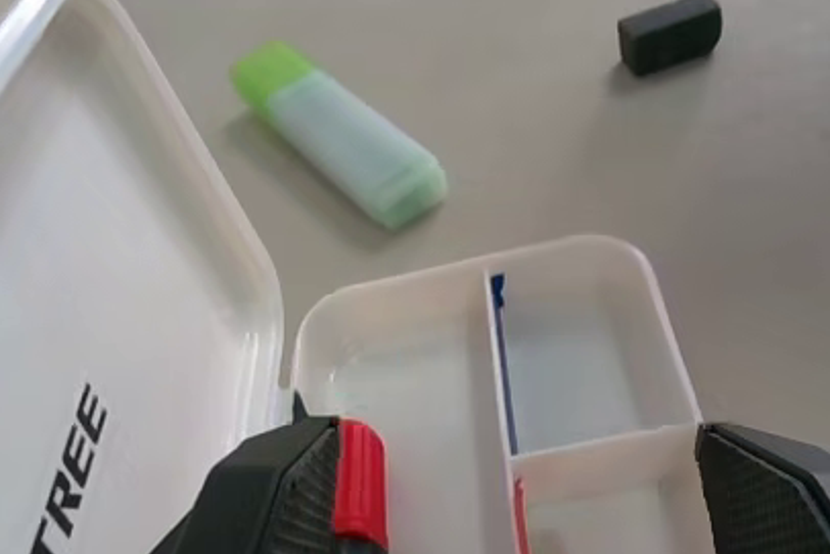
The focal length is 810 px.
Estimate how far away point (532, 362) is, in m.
0.192
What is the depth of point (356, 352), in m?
0.206
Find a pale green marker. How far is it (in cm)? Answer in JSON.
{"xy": [381, 168], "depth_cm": 24.9}
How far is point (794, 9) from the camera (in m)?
0.274
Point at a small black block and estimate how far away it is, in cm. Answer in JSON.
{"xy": [663, 35], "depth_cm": 25.9}
